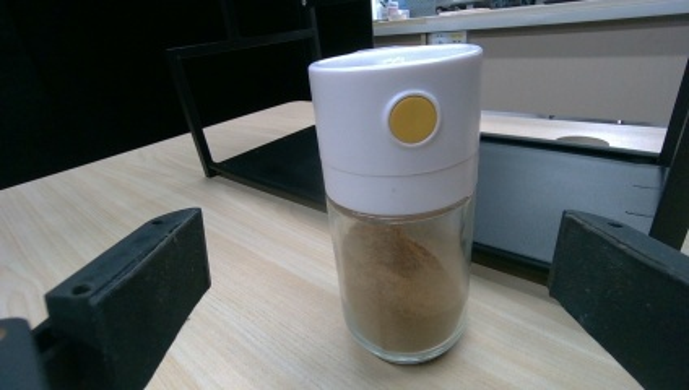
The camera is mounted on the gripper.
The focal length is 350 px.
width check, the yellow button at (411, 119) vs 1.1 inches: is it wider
nope
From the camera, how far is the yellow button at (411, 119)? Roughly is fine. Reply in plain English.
In this image, the depth of the yellow button at (411, 119) is roughly 4 inches.
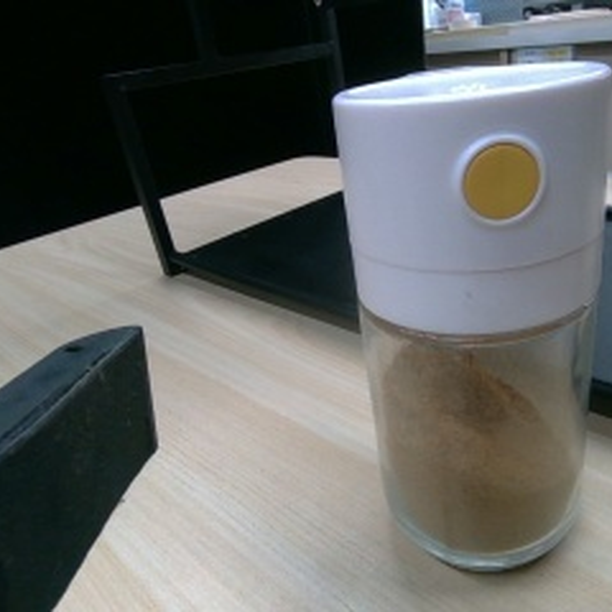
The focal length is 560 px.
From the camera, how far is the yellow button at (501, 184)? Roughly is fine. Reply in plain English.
In this image, the depth of the yellow button at (501, 184) is roughly 4 inches.
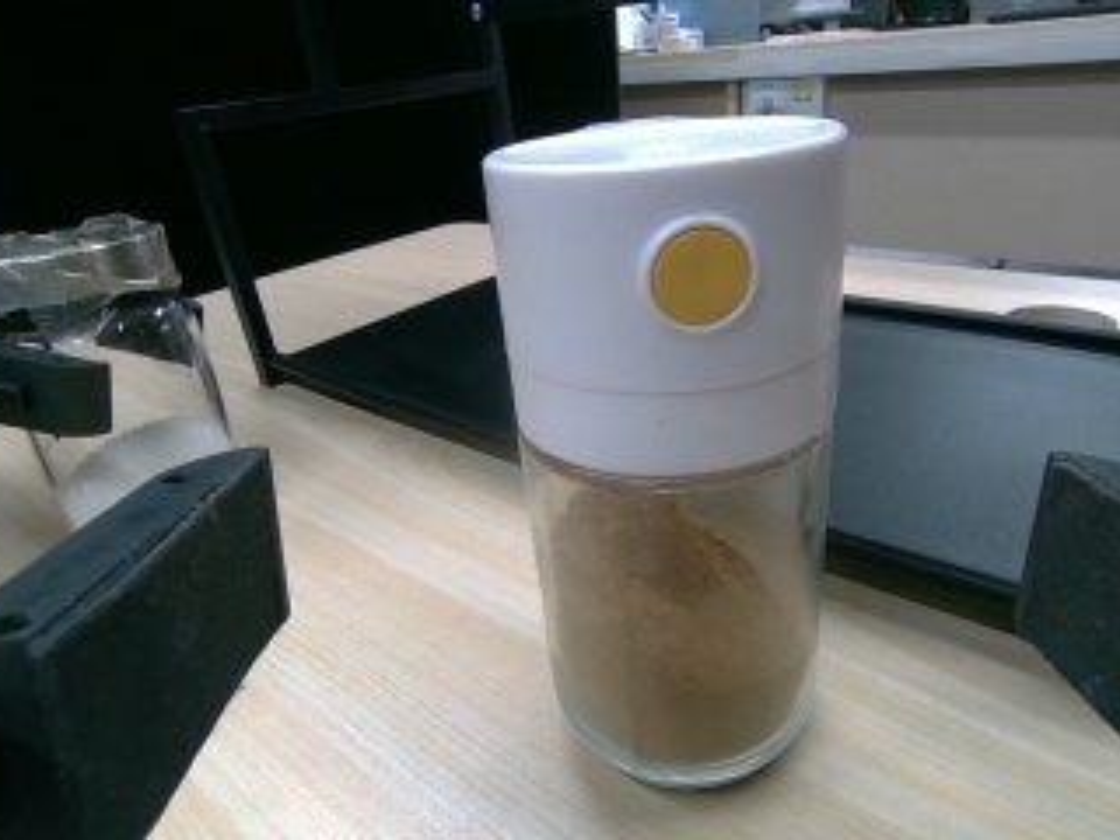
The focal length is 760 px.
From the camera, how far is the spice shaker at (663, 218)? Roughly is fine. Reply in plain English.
In this image, the depth of the spice shaker at (663, 218) is roughly 4 inches.
